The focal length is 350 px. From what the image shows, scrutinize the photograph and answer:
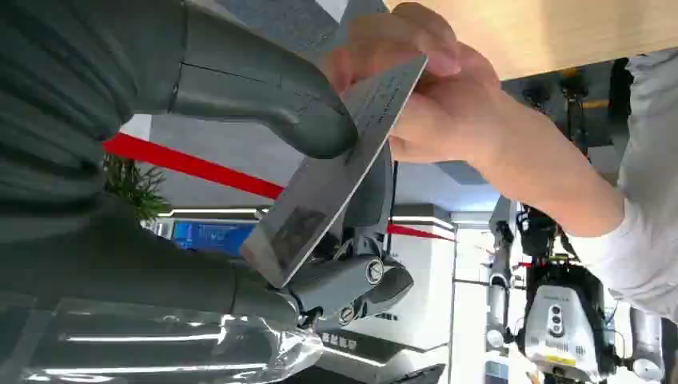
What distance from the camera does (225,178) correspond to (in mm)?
942

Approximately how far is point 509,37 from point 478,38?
36 mm

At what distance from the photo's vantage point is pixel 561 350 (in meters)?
1.47

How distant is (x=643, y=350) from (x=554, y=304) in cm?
32.9

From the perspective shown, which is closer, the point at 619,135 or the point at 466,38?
the point at 466,38

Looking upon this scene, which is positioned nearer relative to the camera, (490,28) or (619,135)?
(490,28)

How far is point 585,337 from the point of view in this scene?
1437 millimetres

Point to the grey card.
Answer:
(335, 167)

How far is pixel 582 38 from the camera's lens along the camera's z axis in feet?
1.34

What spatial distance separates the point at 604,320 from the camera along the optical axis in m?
1.49

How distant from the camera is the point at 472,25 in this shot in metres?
0.40

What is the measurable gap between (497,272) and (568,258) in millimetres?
333

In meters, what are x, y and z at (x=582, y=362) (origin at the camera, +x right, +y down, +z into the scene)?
(1.008, 0.699, 1.420)

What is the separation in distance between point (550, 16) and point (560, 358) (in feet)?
5.18

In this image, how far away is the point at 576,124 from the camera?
5.598ft

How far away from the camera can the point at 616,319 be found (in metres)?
1.51

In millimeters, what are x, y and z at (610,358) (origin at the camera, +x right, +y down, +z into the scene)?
(1140, 692, 1441)
